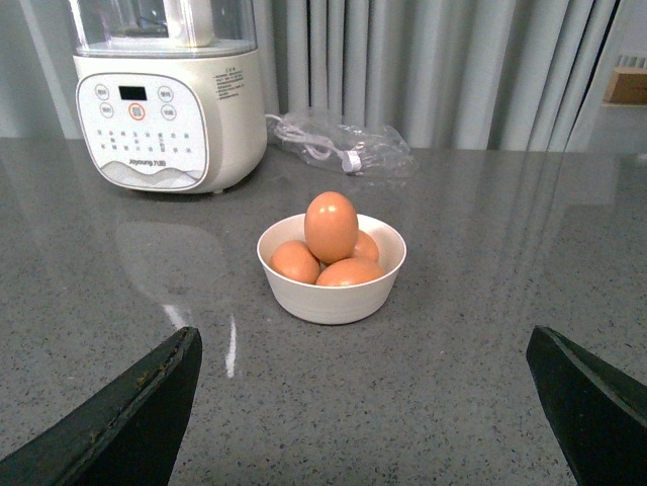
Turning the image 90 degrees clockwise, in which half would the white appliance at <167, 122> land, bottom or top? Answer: top
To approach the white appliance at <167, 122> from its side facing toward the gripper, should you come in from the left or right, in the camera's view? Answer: right
